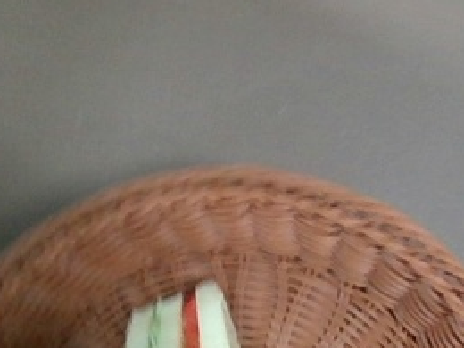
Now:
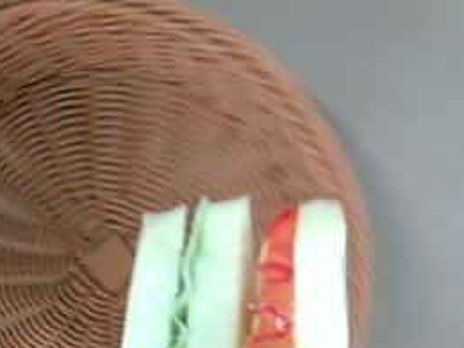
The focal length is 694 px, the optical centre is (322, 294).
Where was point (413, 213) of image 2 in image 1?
out of view
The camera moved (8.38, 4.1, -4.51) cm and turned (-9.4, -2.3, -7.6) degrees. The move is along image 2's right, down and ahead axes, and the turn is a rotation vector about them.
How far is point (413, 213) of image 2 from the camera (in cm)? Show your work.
Match in image 1: out of view, so can't triangulate
Estimated depth ≈ 40.3 cm
